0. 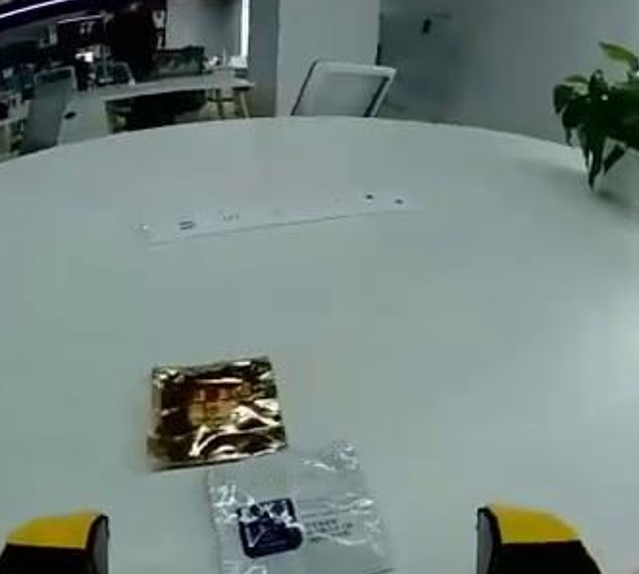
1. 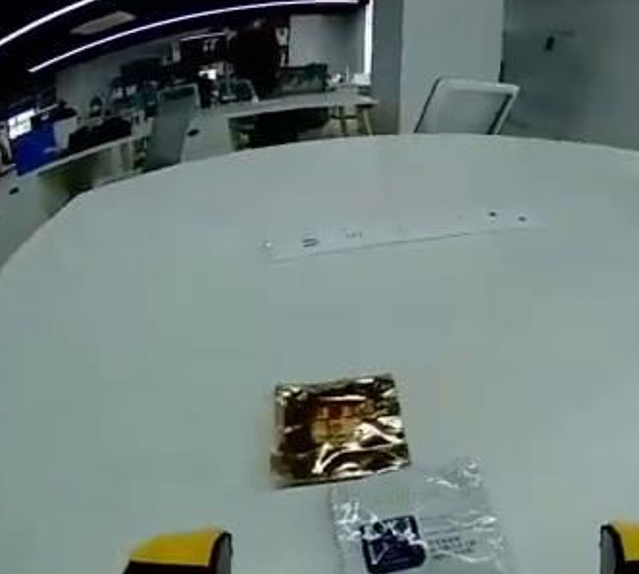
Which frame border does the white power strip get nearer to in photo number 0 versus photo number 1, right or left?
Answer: left
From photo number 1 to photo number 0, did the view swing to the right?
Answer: yes
